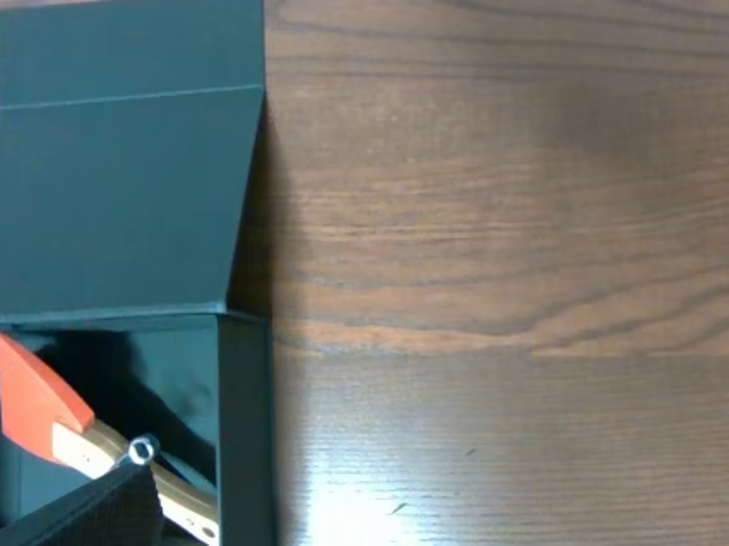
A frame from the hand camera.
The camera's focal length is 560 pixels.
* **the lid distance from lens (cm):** 33.3
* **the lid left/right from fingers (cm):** 20.2 left
